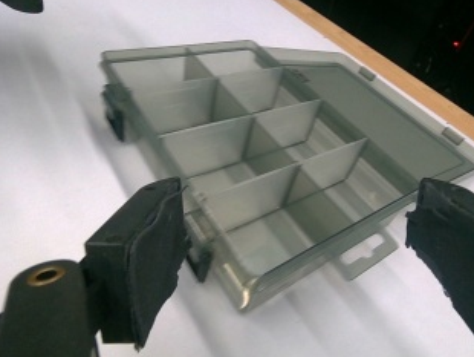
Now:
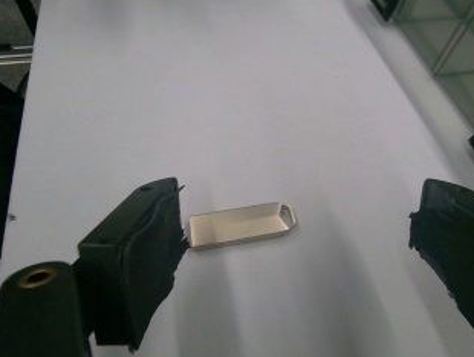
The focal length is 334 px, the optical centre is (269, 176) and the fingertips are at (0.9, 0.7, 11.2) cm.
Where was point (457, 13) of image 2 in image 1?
[151, 141]
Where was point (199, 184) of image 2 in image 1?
out of view
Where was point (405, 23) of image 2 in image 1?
[137, 143]
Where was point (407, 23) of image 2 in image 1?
[138, 143]
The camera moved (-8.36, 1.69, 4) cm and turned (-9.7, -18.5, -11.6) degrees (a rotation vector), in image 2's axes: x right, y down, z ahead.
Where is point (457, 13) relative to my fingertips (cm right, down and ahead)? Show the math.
In image 1: (151, 141)
Lens distortion: small
Without the rotation = (151, 141) rotated by (9.7, 18.5, 11.6) degrees = (276, 74)
Parallax in x = 276 - 457 = -181 px
Pixels from centre = 276 - 269 = 7 px
Depth = (focal length * move right - pixels from centre * move ahead) / parallax = (334 * (-8.36) - 7 * 4) / (-181) = (-2792.24 - 28) / (-181) = -2820.24 / (-181) = 15.6 cm
Right of the camera = (x - centre x) * depth / focal length = (457 - 269) * 15.6 / 334 = 8.8 cm
Down from the camera = (y - centre y) * depth / focal length = (13 - 176) * 15.6 / 334 = -7.6 cm
Offset = (right, down, depth) - fingertips = (8.8, -7.6, 15.6) - (0.9, 0.7, 11.2) = (7.9, -8.3, 4.4) cm
Would closing now pinch that exact spot? no
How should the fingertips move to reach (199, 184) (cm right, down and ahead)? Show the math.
In image 1: out of view, so can't triangulate
Depth ≈ 13.4 cm
Right of the camera = (x - centre x) * depth / focal length = (199 - 269) * 13.4 / 334 = -2.8 cm
Down from the camera = (y - centre y) * depth / focal length = (184 - 176) * 13.4 / 334 = 0.3 cm
Offset = (right, down, depth) - fingertips = (-2.8, 0.3, 13.4) - (0.9, 0.7, 11.2) = (-3.7, -0.4, 2.2) cm
Would closing now pinch that exact spot? no
